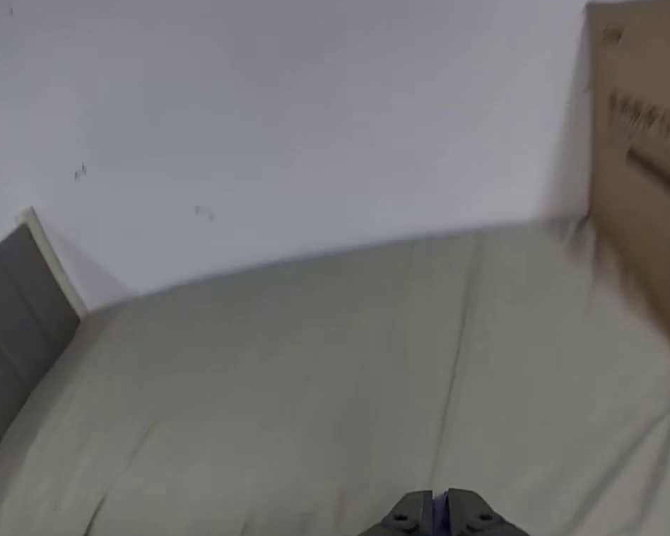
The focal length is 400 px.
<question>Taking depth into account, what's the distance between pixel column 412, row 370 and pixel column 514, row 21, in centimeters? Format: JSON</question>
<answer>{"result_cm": 69.5}</answer>
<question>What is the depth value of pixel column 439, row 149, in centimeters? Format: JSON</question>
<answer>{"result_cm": 83.0}</answer>
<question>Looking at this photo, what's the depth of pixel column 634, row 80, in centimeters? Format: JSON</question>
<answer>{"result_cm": 50.6}</answer>
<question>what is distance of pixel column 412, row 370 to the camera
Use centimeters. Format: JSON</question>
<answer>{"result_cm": 56.1}</answer>
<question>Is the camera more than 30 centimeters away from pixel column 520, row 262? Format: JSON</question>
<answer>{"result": true}</answer>
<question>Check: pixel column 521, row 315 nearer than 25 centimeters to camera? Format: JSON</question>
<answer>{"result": false}</answer>
